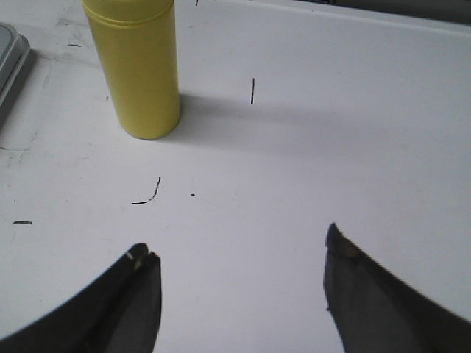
Prompt: Should a hand pushing the seasoning bottle at (136, 70) toward the gripper rest on its right side, camera's view?
Response: No.

Prompt: If this photo were rotated 90 degrees counterclockwise, would the seasoning bottle at (136, 70) end up nearer the bottom or top?
Response: Bottom.

Prompt: As a diptych made by cutting this image in two, which panel shows the part of the scale at (11, 62), right or left?
Response: Left.

Prompt: If we cropped this photo down to only its left half, would the part of the scale at (11, 62) still be in it?
Response: Yes.

